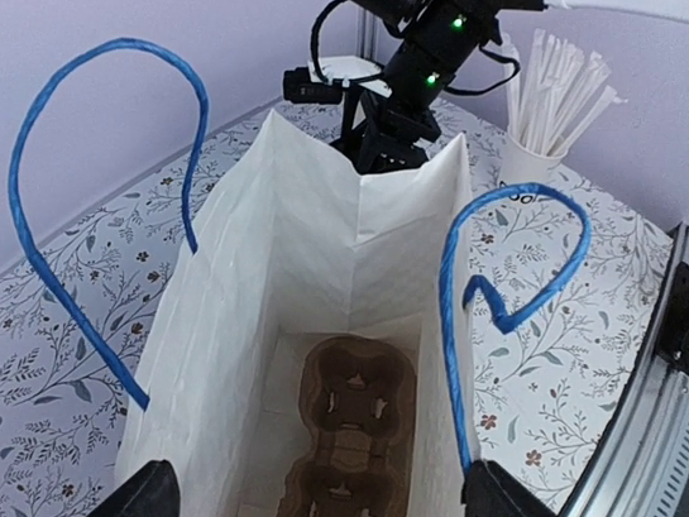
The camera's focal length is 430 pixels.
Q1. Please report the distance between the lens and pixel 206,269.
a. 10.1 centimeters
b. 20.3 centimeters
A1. b

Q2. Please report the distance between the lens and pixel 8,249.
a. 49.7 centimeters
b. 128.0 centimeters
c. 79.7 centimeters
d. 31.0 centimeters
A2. a

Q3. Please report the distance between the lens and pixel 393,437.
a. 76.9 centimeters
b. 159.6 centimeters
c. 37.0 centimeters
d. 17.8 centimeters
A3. c

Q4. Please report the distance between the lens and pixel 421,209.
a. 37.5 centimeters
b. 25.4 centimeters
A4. b

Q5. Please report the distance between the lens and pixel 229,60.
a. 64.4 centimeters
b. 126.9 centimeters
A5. a

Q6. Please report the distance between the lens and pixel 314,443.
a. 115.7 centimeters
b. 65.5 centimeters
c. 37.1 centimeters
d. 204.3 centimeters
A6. c

